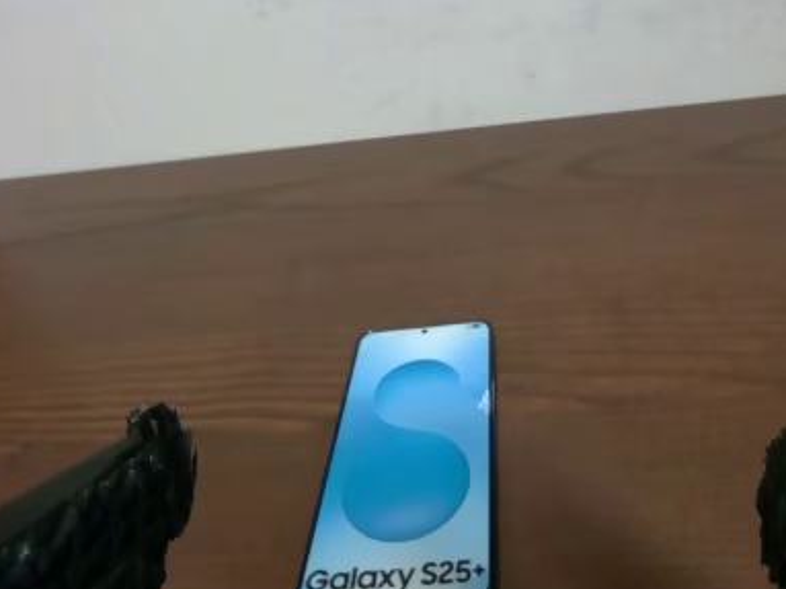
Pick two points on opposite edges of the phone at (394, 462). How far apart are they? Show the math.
True size ≈ 7.4 cm
Endpoints: (329, 462), (495, 462)
Size in the image = 495 - 329 = 166 px
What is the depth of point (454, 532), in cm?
25.8
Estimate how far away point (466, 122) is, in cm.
61.4
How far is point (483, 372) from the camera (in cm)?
33.2
